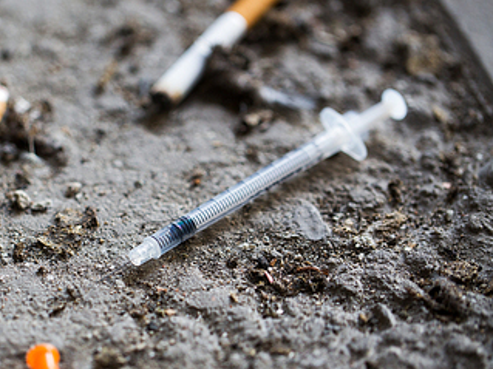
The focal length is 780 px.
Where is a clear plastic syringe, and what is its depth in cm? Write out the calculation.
Position in the image: (277, 173)
Edges: (132, 260), (401, 99)
Apparent size = √((401 - 132)² + (260 - 99)²) = 313 px
Actual size ≈ 9.2 cm
Depth = focal length × actual size / apparent size = 780 × 9.2 / 313 = 22.9 cm
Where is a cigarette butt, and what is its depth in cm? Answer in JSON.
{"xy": [218, 37], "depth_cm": 26.8}
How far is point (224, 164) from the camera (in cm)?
23.5
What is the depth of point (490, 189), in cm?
22.3
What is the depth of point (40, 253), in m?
0.212
